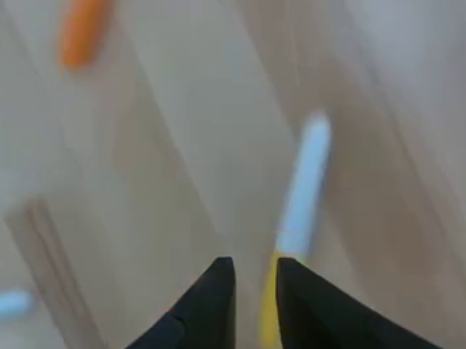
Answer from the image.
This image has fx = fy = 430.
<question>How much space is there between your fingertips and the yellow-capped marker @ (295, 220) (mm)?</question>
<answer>59 mm.</answer>
